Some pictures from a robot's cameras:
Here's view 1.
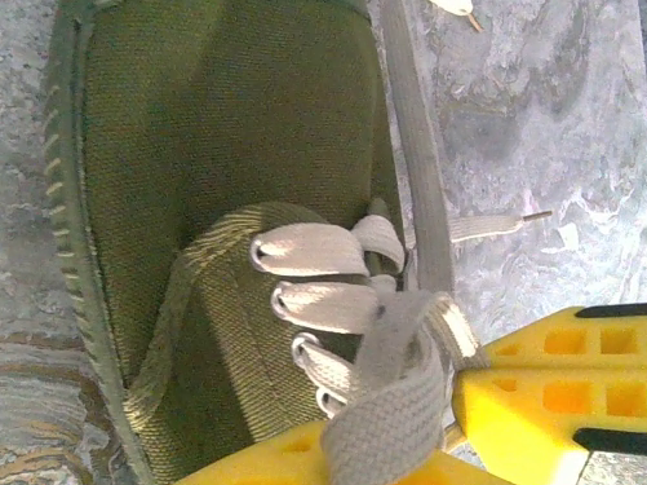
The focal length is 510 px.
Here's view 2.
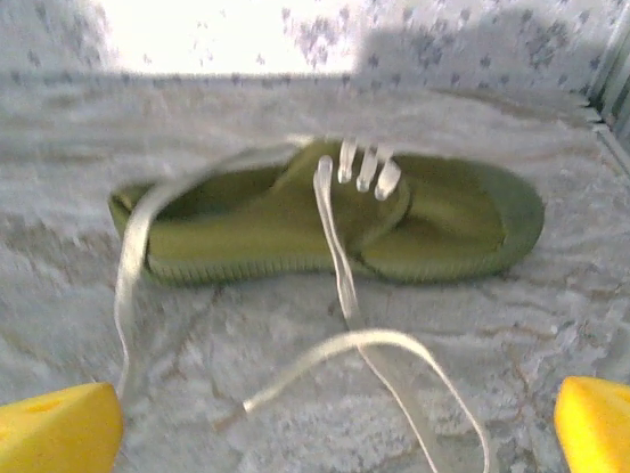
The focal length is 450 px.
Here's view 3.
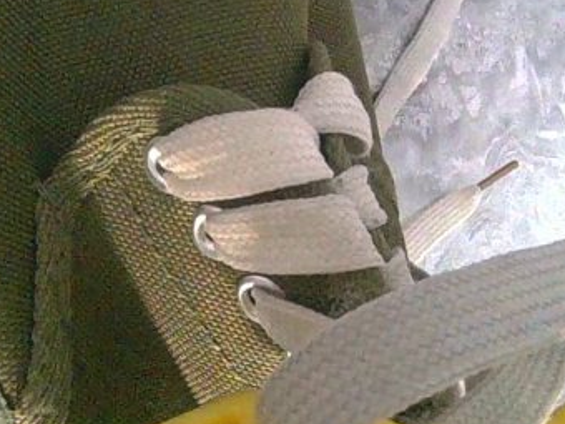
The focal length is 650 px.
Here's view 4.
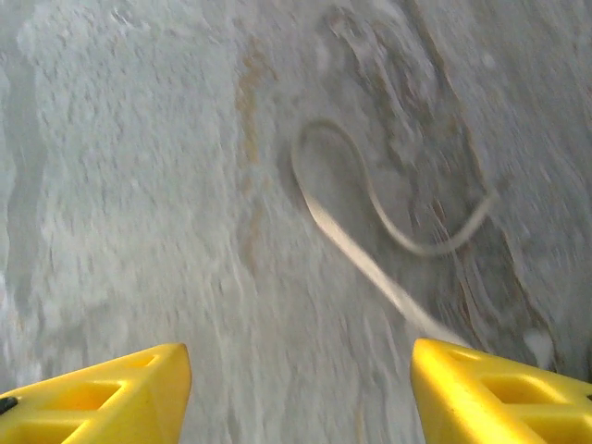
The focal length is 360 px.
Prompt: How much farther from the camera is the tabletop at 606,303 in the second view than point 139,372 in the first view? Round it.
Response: 16 centimeters

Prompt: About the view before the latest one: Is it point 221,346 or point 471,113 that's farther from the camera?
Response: Point 471,113

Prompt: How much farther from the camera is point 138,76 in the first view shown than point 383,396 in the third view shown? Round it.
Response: 4 centimeters

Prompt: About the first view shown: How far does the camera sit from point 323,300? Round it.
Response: 11 centimeters

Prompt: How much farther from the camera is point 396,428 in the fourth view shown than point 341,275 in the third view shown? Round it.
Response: 8 centimeters

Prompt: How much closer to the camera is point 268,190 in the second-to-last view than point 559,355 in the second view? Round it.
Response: 16 centimeters

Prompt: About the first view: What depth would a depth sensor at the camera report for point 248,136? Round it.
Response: 12 centimeters

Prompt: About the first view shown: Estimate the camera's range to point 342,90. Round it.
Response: 14 centimeters

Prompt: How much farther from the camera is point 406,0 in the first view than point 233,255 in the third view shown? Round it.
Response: 14 centimeters

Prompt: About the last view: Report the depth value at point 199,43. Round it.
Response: 18 centimeters

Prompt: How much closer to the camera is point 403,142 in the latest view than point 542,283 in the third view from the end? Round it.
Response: 7 centimeters

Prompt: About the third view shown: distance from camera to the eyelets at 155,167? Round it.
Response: 9 centimeters

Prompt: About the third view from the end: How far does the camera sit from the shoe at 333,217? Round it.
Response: 24 centimeters

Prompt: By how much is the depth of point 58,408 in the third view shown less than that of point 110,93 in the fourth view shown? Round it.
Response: 8 centimeters

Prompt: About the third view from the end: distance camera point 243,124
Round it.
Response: 40 centimeters

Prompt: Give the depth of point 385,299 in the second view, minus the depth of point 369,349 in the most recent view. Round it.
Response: 10 centimeters

